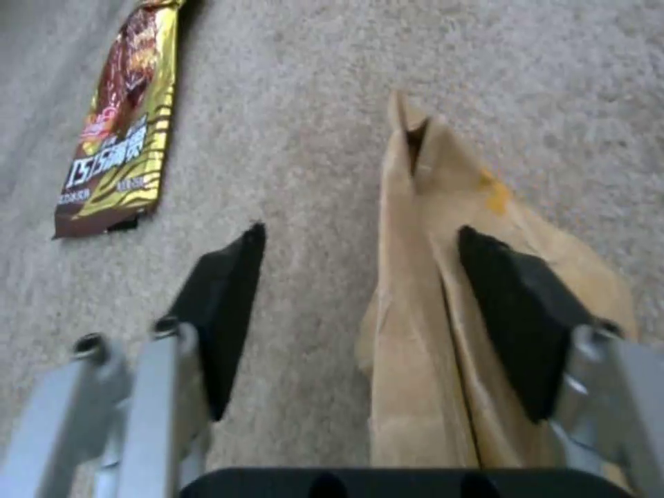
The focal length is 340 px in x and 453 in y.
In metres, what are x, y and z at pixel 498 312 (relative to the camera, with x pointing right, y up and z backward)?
(0.050, -0.015, -0.102)

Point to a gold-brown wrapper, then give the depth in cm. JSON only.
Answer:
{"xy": [121, 132], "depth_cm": 21.4}

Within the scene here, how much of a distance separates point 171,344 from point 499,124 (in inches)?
5.32

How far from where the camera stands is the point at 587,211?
0.387 feet

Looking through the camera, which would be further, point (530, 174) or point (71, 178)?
point (71, 178)

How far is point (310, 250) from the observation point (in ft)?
0.485

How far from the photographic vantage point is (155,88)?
213 millimetres

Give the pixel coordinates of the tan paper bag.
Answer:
(415, 277)

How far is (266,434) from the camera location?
128mm

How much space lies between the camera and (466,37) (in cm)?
15.9

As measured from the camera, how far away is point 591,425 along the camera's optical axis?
0.076 meters

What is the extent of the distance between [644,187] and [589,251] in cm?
2.9

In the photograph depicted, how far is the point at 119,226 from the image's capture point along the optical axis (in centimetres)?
19.1

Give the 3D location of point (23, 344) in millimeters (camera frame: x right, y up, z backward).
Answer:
(-172, -40, -186)

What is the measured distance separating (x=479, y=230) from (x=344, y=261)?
0.053 m

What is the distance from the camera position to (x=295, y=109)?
0.583ft

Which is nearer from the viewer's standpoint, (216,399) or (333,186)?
(216,399)

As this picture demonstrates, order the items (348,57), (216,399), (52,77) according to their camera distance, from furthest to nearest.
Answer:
1. (52,77)
2. (348,57)
3. (216,399)
